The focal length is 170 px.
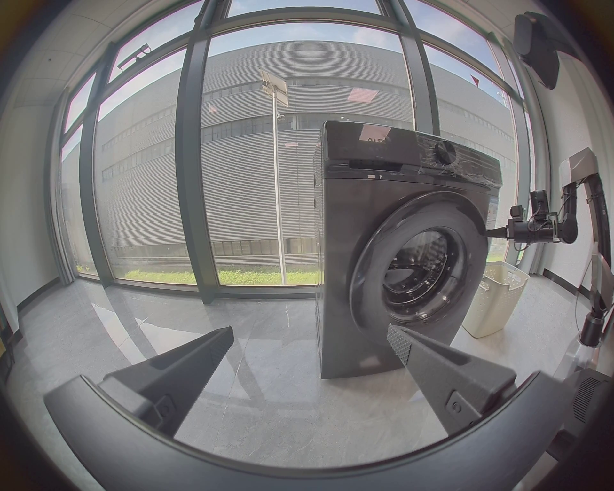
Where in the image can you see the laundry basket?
(491, 298)

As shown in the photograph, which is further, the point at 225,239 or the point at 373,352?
the point at 225,239

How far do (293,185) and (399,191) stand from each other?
2.327 feet

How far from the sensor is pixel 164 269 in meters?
1.101

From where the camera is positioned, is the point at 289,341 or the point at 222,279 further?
the point at 222,279

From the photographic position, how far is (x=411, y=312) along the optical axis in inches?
18.59

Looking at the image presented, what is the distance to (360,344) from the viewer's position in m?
0.466

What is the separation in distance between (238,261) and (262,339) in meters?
0.552

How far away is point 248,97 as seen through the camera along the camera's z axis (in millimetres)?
759

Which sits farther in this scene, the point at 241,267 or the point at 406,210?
the point at 241,267

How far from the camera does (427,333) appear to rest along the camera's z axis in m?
0.472

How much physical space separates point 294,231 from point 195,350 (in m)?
0.973

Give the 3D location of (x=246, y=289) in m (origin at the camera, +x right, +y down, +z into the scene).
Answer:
(-0.427, 0.318, 1.112)

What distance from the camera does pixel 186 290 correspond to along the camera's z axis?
1086 millimetres

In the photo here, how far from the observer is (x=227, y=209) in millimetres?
980

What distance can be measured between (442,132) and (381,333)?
1.167 meters

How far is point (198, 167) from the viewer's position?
2.856 ft

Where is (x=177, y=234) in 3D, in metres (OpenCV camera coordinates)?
(-0.921, -0.074, 1.002)
